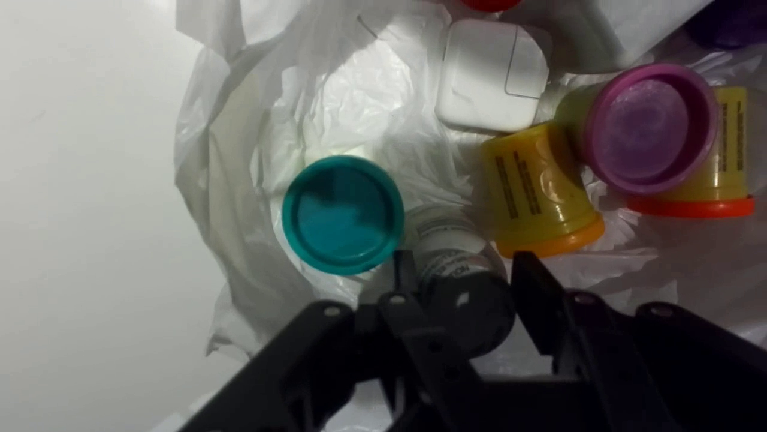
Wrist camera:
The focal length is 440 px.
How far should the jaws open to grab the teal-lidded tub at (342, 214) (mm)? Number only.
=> 51
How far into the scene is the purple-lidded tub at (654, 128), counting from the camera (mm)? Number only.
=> 177
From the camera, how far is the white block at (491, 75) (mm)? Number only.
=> 189
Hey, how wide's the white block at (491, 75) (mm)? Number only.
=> 45
